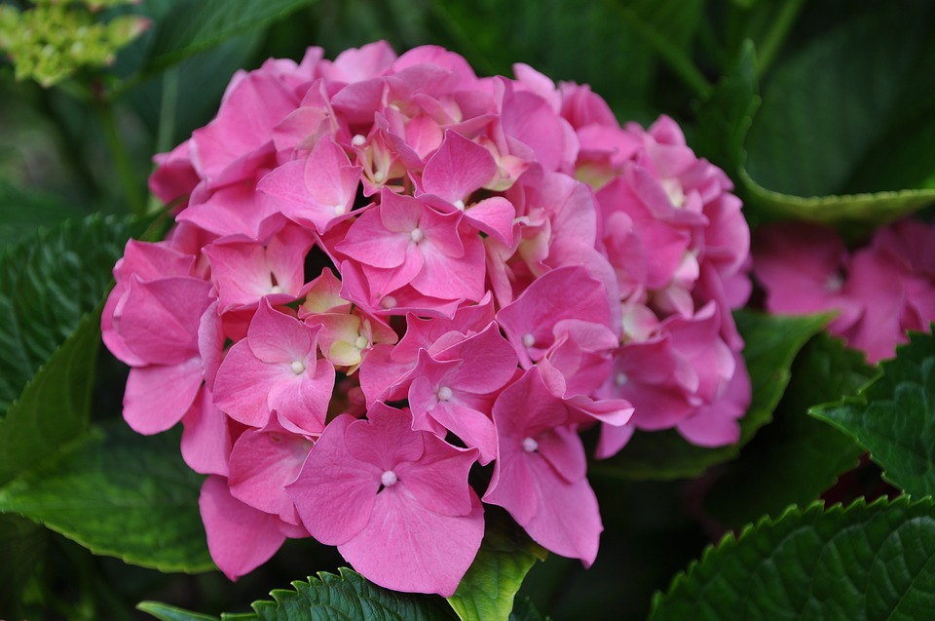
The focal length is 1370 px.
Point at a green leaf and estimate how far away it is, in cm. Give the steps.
Location: (766, 395)
Endpoints: (622, 477), (821, 315)
Span in pixels = √((821 - 622)² + (477 - 315)²) = 257 px
True span ≈ 7.3 cm
Distance from the camera = focal length · true span / span in pixels = 1370 · 7.3 / 257 = 38.9 cm
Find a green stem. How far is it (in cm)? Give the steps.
Location: (120, 158)
Endpoints: (99, 100), (140, 214)
Span in pixels = √((140 - 99)² + (214 - 100)²) = 121 px
True span ≈ 3.9 cm
Distance from the camera = focal length · true span / span in pixels = 1370 · 3.9 / 121 = 44.2 cm
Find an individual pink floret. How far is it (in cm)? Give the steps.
Location: (392, 501)
Endpoints: (319, 439), (467, 565)
Span in pixels = √((467 - 319)² + (565 - 439)²) = 194 px
True span ≈ 4.4 cm
Distance from the camera = focal length · true span / span in pixels = 1370 · 4.4 / 194 = 31.1 cm
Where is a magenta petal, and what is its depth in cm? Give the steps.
Location: (416, 545)
Endpoints: (338, 549), (478, 543)
Span in pixels = √((478 - 338)² + (549 - 543)²) = 140 px
True span ≈ 3.1 cm
Distance from the camera = focal length · true span / span in pixels = 1370 · 3.1 / 140 = 30.3 cm
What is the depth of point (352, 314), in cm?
31.4
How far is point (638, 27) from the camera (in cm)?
46.0
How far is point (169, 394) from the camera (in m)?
0.33
